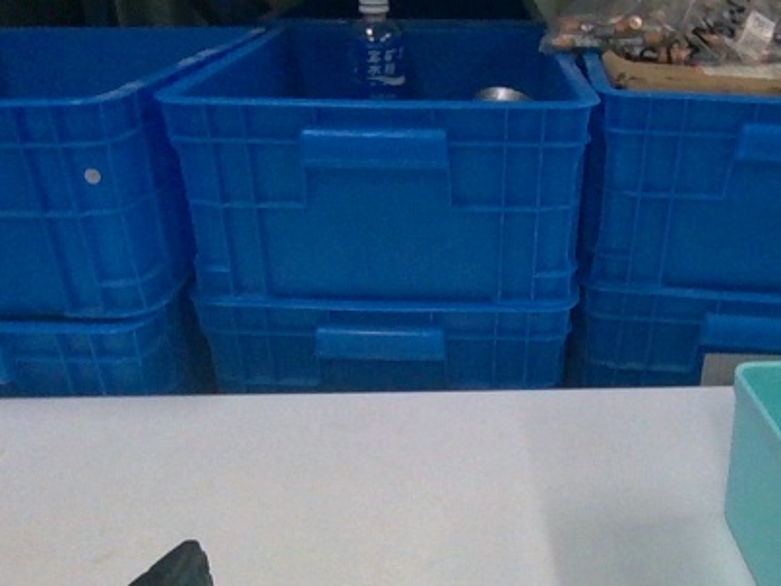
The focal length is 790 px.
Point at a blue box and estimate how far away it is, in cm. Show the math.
Pixel: (437, 195)
Opposite edges: (183, 163), (580, 163)
Span in the image = 580 - 183 = 397 px
True span ~ 28.6 cm
Distance from the camera = focal length * true span / span in the image = 790 * 28.6 / 397 = 56.9 cm
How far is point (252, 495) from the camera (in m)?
0.494
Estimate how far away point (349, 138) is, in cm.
53.8
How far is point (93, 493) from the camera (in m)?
0.495
